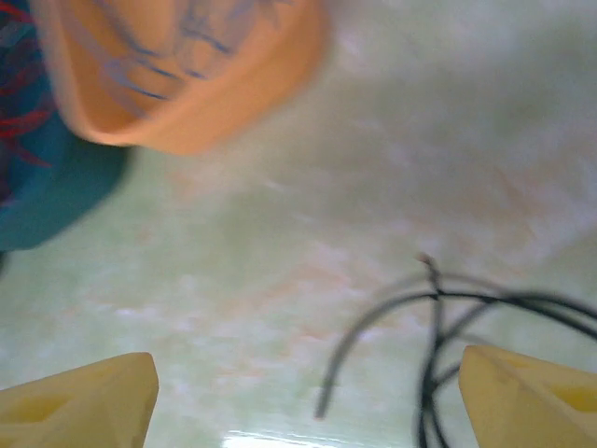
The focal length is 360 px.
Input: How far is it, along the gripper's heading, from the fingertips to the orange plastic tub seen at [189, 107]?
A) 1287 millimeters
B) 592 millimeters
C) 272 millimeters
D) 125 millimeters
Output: D)
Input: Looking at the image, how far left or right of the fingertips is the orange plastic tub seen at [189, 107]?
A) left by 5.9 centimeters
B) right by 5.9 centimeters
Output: A)
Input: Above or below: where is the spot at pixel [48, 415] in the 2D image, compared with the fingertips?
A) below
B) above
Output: A)
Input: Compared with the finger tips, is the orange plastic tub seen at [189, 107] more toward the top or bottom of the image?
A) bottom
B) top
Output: B)
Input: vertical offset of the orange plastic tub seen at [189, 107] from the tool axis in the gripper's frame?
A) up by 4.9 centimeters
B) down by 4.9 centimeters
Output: A)
